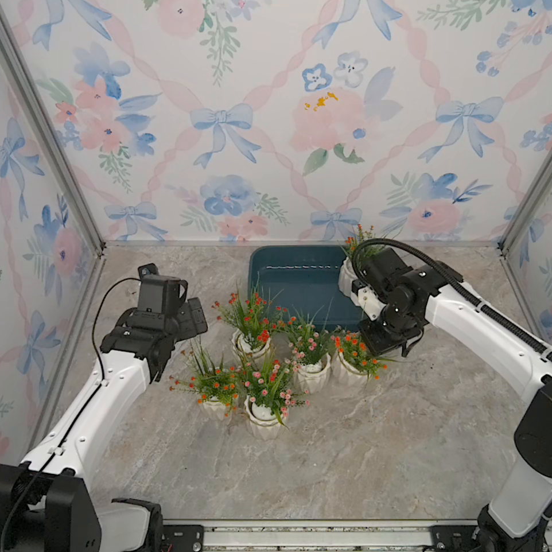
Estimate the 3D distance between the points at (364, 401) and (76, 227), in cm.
88.3
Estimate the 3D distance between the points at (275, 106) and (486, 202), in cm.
62.8
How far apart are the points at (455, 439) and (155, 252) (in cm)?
89.1
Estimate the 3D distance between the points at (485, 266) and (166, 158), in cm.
90.0
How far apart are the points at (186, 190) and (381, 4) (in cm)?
61.1
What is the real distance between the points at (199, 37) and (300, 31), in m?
0.201
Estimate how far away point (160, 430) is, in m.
0.896
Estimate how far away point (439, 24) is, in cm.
83.5
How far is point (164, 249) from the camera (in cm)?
122.5
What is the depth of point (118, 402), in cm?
51.6
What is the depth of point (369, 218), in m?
1.214
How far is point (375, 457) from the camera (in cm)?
86.4
